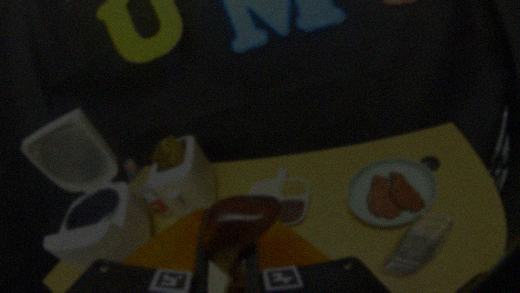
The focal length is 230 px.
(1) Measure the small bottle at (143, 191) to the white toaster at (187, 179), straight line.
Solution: 5.2 inches
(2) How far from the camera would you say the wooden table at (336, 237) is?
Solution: 16.2 inches
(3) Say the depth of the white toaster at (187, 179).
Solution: 19.5 inches
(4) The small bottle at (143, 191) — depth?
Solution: 20.1 inches
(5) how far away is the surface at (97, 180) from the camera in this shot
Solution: 20.7 inches
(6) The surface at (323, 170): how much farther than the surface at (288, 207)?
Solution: 3.3 inches
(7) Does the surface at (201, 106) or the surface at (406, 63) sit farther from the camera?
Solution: The surface at (201, 106)
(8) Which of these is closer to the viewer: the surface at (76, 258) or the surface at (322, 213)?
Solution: The surface at (76, 258)
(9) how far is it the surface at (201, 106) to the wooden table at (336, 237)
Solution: 22.9 inches
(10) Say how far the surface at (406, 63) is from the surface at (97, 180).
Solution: 38.7 inches
